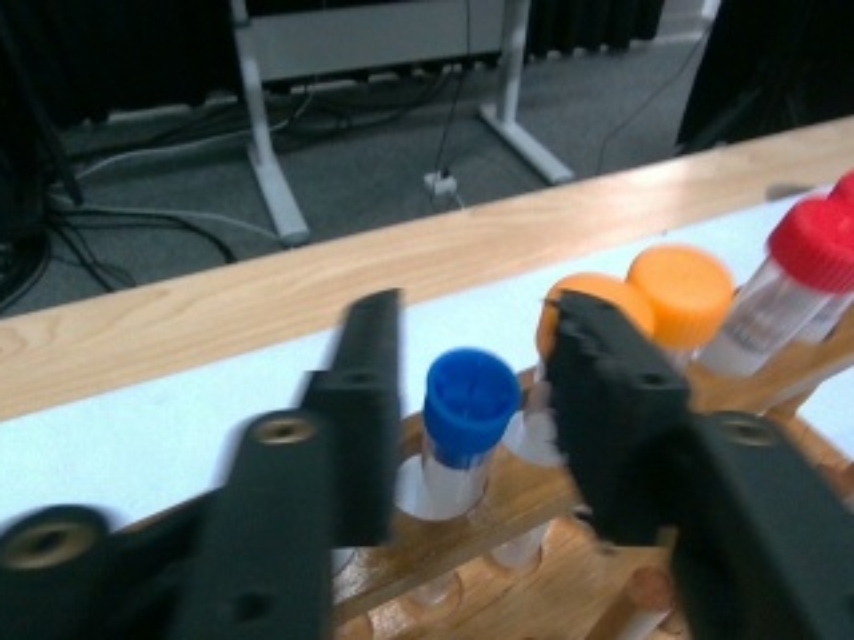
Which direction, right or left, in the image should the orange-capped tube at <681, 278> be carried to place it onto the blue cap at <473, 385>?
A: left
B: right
A

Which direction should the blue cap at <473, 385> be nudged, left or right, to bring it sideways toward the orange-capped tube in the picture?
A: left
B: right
B

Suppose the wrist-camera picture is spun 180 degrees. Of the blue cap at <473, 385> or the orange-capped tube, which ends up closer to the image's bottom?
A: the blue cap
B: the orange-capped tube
B

